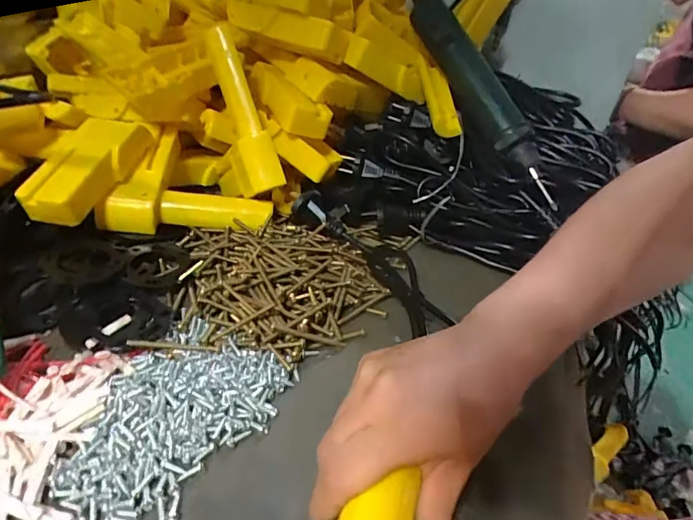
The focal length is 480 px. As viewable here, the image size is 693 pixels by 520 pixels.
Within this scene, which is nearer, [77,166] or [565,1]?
[77,166]

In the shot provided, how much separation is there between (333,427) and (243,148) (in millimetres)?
258

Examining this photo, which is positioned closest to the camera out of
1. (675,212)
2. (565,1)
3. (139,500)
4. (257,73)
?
(139,500)

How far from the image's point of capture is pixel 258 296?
349 millimetres

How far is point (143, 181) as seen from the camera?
0.404 metres

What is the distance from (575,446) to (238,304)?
244 millimetres

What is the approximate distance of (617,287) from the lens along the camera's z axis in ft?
0.896

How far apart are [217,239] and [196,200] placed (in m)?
0.042

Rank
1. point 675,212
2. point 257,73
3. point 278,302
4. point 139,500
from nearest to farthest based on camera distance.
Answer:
1. point 139,500
2. point 675,212
3. point 278,302
4. point 257,73

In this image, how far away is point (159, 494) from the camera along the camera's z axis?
239 mm

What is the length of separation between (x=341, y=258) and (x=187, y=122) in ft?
0.656

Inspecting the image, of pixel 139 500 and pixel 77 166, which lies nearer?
pixel 139 500

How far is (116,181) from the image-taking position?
1.293 ft

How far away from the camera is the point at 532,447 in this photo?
0.297m

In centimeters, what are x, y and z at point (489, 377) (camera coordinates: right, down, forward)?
(6.8, 5.6, 22.9)

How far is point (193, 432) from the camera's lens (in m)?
0.267

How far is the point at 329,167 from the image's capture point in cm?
44.0

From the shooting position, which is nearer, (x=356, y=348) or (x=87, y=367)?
(x=87, y=367)

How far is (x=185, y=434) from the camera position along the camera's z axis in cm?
26.5

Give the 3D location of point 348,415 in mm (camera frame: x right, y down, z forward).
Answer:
(1, 75, 232)

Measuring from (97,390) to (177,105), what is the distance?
0.257 m

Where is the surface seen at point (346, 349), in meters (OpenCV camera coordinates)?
(0.000, 0.062, 0.335)

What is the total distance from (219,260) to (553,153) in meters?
0.340
